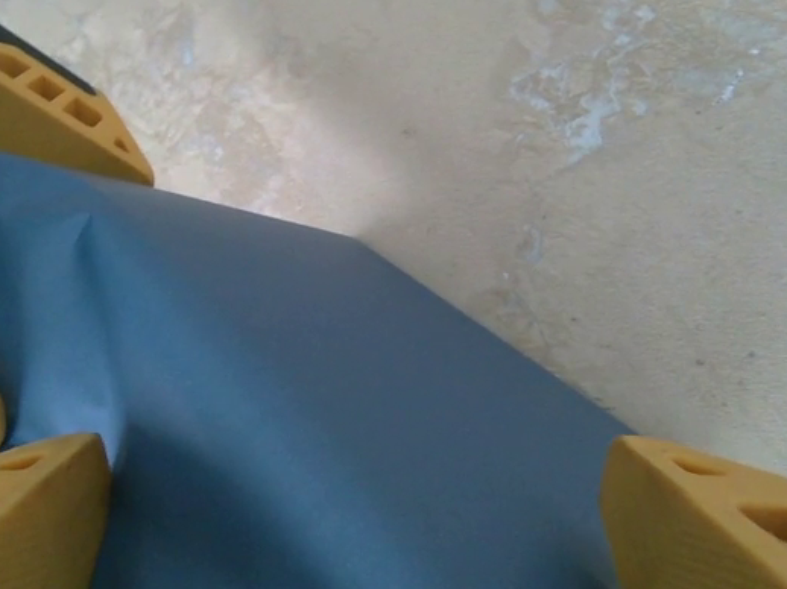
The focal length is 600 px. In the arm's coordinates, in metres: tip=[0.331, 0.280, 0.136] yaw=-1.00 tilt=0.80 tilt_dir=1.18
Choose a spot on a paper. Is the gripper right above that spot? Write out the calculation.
Paper: at (313, 406)
Going straight down, the gripper lands at: (357, 464)
Error right in the picture ≈ -0.003 m
Error up in the picture ≈ 0.009 m
Picture right, in the arm's axes = (cos(yaw), sin(yaw)) = (cos(-1.00), sin(-1.00)) = (0.540, -0.841)
Picture up, in the arm's axes = (-sin(yaw), cos(yaw)) = (0.841, 0.540)
Move = error right × picture right + error up × picture up = -0.003 × (0.540, -0.841) + 0.009 × (0.841, 0.540) = (0.006, 0.007) m
Goal = tip + move = (0.331, 0.280) + (0.006, 0.007) = (0.337, 0.287) m
Length of the move = √(0.006² + 0.007²) = 0.009 m
Lined up (within 0.02 m)? 0.009 < 0.02, so yes
